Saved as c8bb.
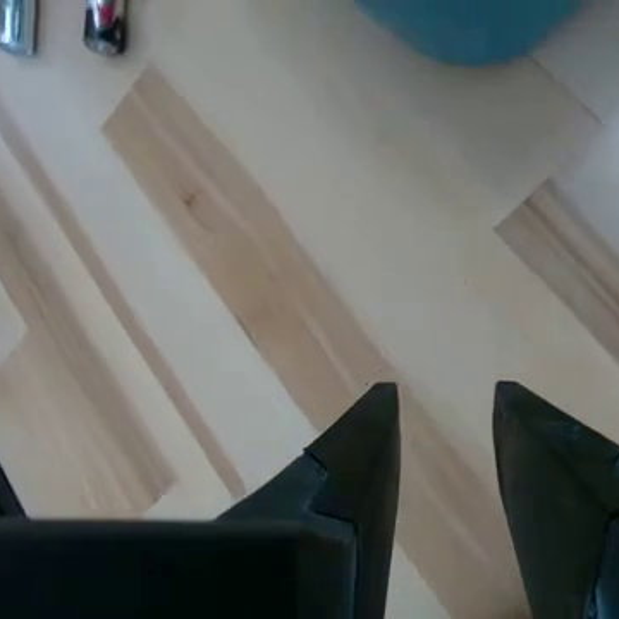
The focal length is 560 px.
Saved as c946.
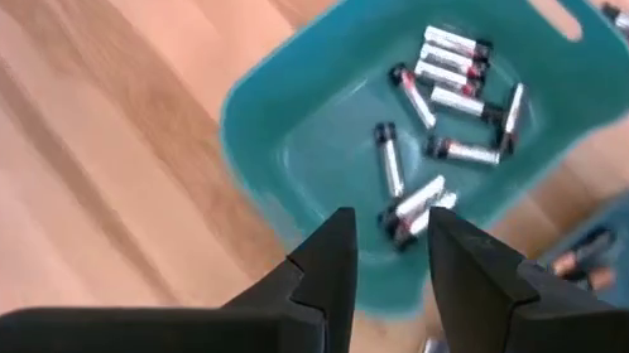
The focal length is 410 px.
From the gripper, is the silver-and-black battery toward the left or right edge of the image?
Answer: right
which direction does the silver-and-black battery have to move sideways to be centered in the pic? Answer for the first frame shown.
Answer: right
